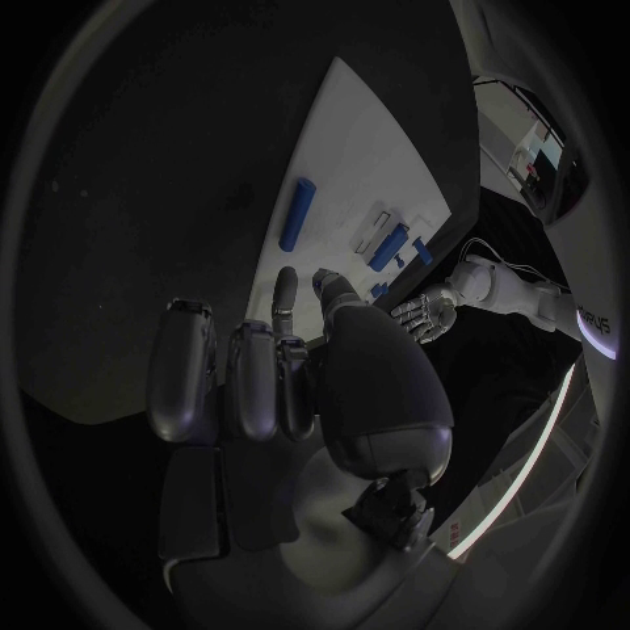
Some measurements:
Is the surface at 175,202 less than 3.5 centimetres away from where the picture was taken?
Nope.
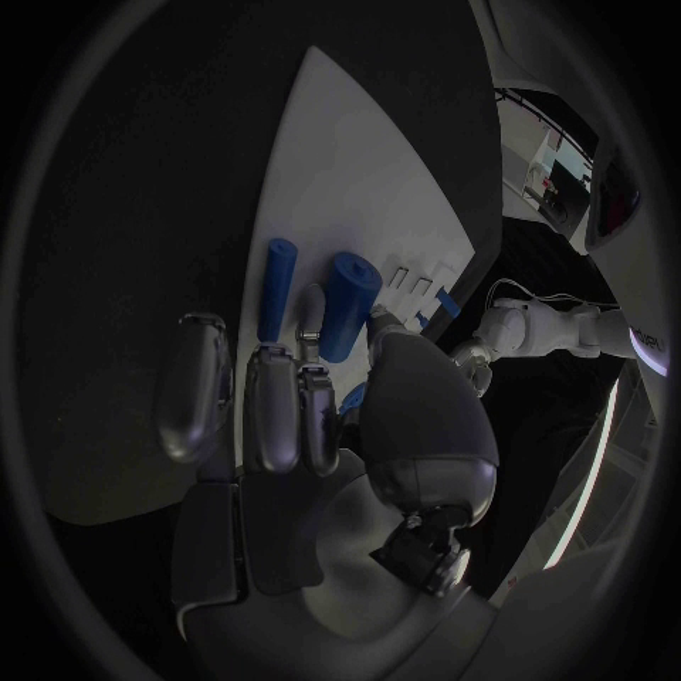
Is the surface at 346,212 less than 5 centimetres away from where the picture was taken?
Nope.
